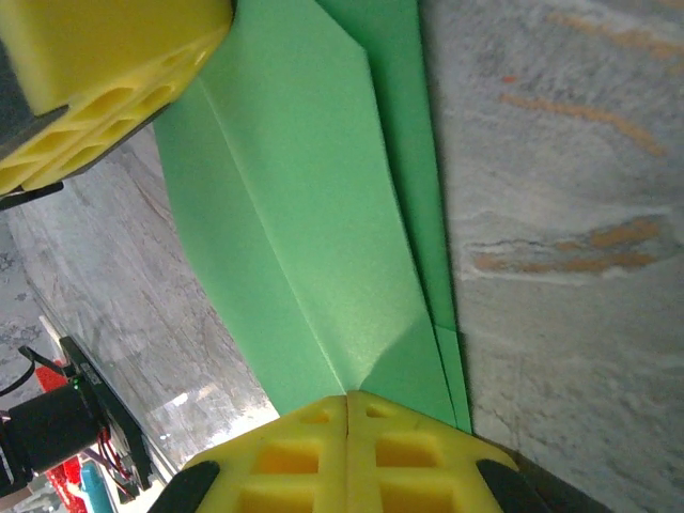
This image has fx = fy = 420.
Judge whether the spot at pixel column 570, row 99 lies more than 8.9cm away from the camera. No
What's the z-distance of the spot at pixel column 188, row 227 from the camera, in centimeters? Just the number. 12.6
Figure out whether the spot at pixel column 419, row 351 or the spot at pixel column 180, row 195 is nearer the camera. spot at pixel column 419, row 351
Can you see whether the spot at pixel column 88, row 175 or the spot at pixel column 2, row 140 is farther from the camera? spot at pixel column 88, row 175
